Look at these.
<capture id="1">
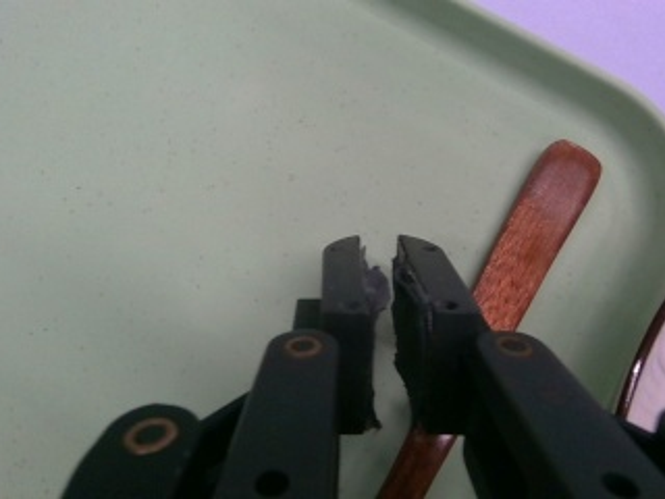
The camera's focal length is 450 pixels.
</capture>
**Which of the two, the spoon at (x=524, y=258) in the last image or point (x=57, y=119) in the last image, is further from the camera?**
I think point (x=57, y=119) in the last image.

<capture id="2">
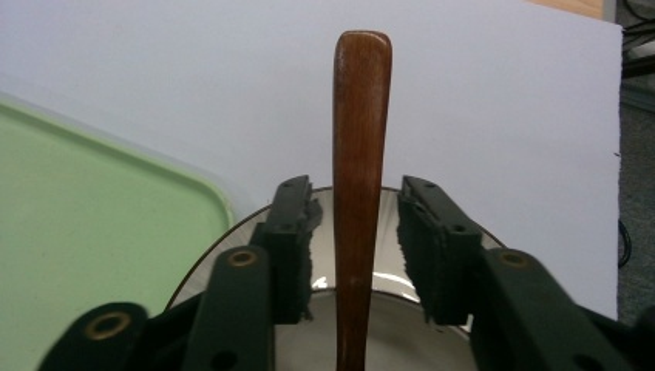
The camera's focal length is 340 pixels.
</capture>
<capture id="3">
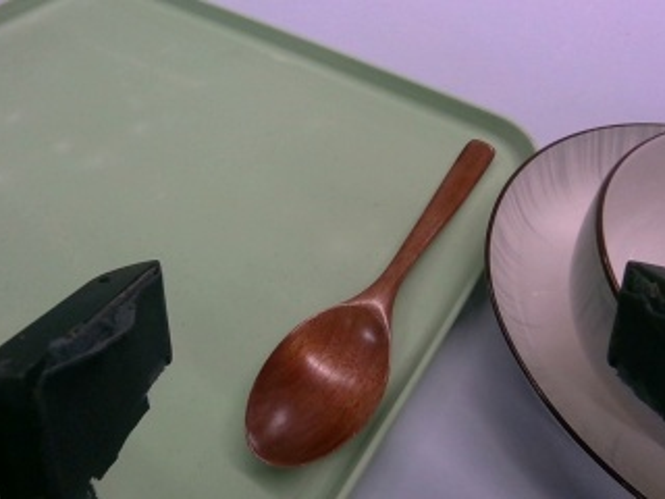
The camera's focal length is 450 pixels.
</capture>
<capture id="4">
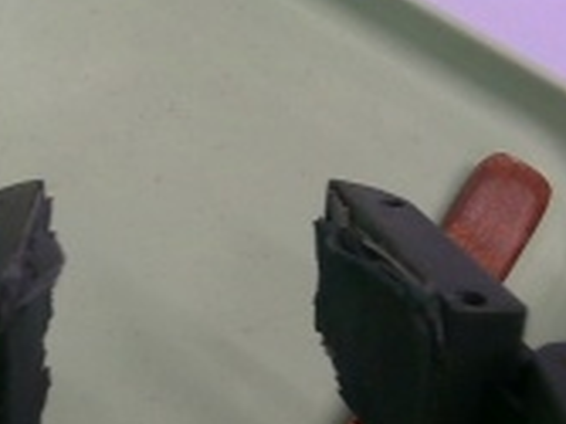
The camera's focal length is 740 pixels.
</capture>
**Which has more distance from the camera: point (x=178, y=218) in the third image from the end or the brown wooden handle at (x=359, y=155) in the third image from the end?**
Point (x=178, y=218) in the third image from the end is deeper.

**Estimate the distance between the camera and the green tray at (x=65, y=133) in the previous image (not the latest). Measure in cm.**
Approximately 26.2 cm.

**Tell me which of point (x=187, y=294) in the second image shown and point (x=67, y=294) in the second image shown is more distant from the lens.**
Point (x=67, y=294) in the second image shown is farther.

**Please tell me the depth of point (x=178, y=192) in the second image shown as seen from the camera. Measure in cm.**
19.2 cm.

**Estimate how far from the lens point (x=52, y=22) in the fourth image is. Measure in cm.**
Roughly 17.0 cm.

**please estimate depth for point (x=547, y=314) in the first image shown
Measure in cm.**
Depth: 11.5 cm.

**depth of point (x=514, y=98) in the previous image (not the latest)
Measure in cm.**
Maybe 27.1 cm.

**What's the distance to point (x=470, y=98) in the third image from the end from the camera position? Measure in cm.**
23.1 cm from the camera.

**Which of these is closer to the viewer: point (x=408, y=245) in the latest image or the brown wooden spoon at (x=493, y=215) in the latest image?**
That's point (x=408, y=245) in the latest image.

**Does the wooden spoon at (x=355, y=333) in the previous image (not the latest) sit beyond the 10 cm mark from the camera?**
Yes.

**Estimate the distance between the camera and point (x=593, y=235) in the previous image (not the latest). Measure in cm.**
The depth is 12.5 cm.

